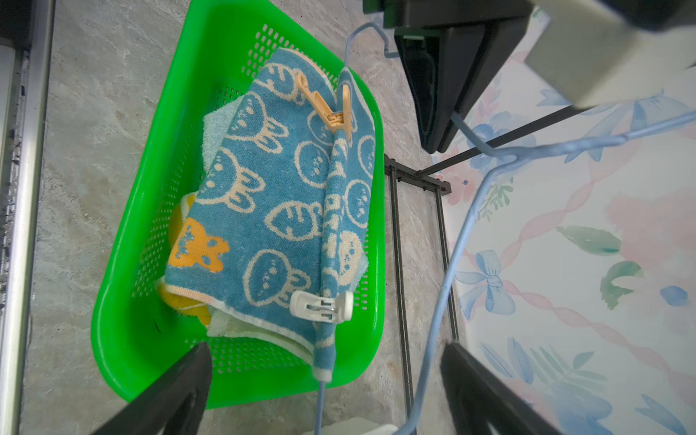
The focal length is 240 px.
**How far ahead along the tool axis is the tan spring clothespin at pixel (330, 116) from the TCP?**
Roughly 17.2 cm.

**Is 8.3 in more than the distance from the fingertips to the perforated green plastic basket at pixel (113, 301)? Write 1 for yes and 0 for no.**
1

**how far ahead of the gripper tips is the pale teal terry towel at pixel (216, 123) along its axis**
19.6 cm more.

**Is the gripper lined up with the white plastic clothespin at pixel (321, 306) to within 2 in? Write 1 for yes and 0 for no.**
1

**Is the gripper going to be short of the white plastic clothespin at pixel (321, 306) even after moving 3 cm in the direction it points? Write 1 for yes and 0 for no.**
1

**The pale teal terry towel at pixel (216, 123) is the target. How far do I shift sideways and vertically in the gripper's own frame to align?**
The in-plane displacement from the gripper axis to the pale teal terry towel at pixel (216, 123) amounts to 11.9 cm to the left and 5.7 cm up.

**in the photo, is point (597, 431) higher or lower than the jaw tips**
Point (597, 431) is lower in the photo.

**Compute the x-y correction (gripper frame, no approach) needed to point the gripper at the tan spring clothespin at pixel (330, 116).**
To center the tan spring clothespin at pixel (330, 116) on the tool axis, the gripper moves 0.5 cm to the left and 6.6 cm up.

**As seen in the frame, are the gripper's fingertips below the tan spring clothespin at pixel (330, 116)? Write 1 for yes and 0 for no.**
1.

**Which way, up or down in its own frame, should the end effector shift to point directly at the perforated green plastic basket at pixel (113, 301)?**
It's down in the gripper's frame.

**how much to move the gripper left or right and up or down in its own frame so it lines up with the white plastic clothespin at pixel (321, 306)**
You'd move 0.8 cm to the left and 2.6 cm down.

